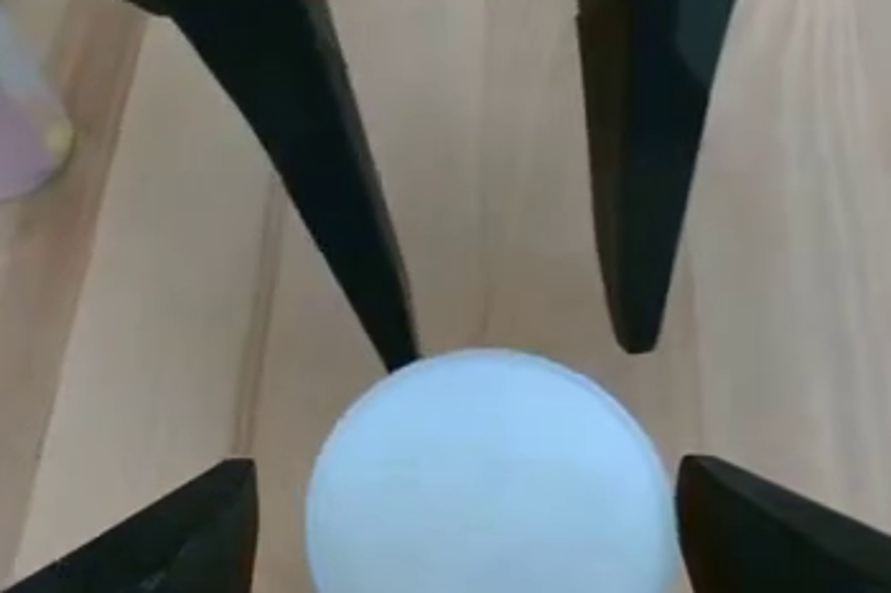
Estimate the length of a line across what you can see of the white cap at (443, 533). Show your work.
True size ≈ 4.4 cm
Edge pixels: (306, 533), (673, 533)
Apparent size = 673 − 306 = 367 px
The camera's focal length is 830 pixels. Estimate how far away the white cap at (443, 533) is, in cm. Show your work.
Depth = focal length × true size ÷ apparent size = 830 × 4.4 ÷ 367 = 10.0 cm
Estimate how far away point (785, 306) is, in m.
0.177
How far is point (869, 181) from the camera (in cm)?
18.7
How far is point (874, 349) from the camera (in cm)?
17.1
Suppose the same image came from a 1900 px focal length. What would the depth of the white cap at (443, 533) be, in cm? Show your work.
Depth = focal length × true size ÷ apparent size = 1900 × 4.4 ÷ 367 = 22.8 cm
